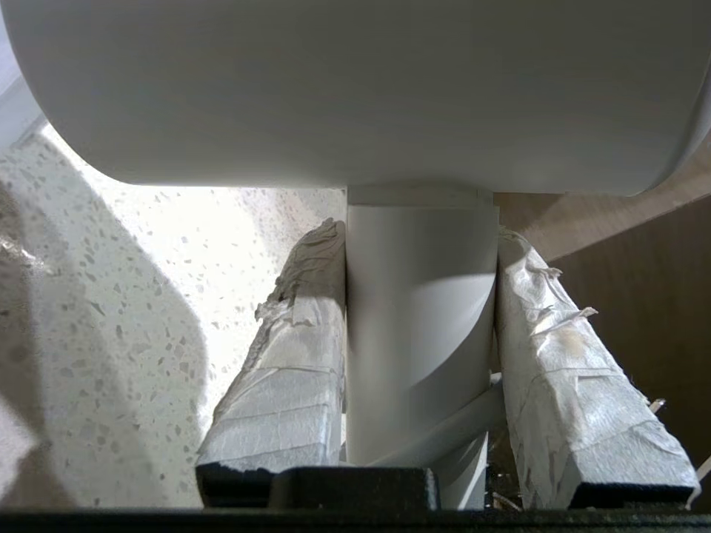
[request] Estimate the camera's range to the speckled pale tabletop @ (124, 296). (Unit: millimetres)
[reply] about 164mm
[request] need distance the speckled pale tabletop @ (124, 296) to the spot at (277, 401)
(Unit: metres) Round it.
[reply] about 0.10m
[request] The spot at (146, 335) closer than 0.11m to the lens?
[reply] no
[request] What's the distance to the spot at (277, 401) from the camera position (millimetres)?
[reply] about 83mm
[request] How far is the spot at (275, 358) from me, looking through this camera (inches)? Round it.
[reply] about 4in
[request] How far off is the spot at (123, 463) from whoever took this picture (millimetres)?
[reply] about 143mm
